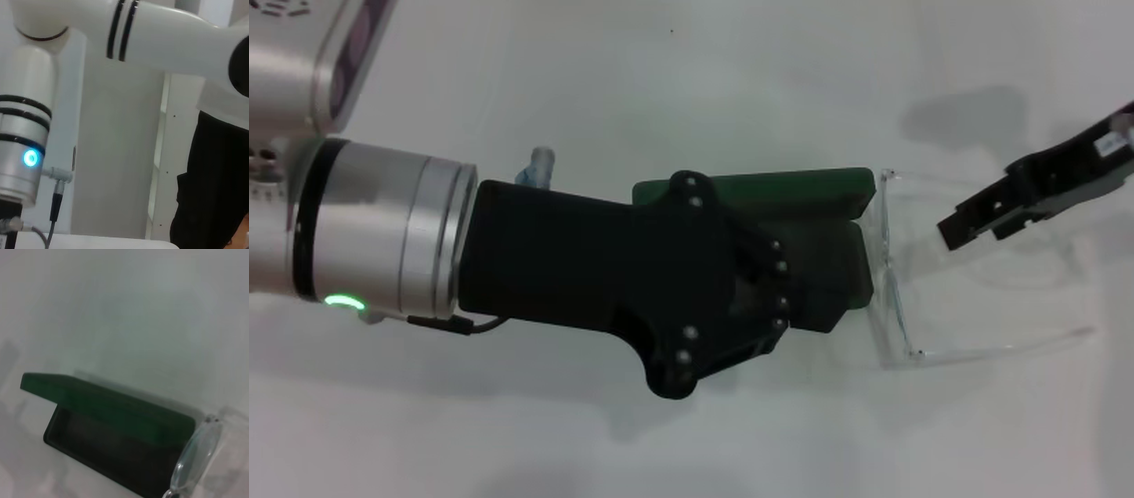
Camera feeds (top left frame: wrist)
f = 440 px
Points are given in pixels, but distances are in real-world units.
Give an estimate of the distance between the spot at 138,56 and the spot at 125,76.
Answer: about 128.1 centimeters
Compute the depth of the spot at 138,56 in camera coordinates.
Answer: about 48.6 centimeters
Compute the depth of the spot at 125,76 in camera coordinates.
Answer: about 176.2 centimeters
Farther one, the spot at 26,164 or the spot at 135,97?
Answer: the spot at 135,97
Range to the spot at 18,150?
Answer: about 41.2 centimeters
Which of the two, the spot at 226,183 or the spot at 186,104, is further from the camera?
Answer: the spot at 186,104
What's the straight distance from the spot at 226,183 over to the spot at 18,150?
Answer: about 71.2 centimeters
